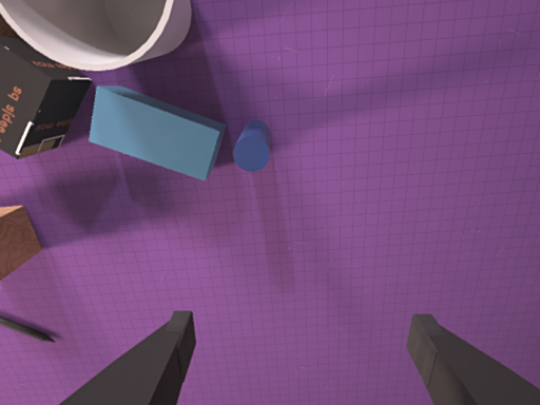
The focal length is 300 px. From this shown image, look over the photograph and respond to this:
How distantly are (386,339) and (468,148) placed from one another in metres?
0.22

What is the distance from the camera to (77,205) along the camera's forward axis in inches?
11.02

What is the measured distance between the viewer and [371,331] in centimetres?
33.8

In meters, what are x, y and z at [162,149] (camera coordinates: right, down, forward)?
(-0.080, -0.040, 0.225)

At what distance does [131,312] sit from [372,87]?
1.071 feet

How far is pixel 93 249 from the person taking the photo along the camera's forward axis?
29.7 centimetres

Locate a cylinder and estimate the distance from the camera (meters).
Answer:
[252,147], 0.175 meters

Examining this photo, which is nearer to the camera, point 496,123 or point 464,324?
point 496,123

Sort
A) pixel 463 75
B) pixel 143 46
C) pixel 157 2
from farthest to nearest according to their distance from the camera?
pixel 463 75 → pixel 157 2 → pixel 143 46

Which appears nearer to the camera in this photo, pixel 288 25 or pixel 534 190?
pixel 288 25

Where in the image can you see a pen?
(24,329)

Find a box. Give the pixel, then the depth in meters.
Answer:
(36, 98), 0.200 meters

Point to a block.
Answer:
[155,131]

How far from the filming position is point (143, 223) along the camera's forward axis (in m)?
0.29

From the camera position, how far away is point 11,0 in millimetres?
150

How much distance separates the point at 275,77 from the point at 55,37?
0.14 m

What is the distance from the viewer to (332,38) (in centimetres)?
23.1

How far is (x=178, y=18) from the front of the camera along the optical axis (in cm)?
17.4

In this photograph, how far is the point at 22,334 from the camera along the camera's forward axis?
1.105 ft

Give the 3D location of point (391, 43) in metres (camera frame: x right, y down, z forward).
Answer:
(0.094, -0.122, 0.232)

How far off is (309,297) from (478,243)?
0.578 ft
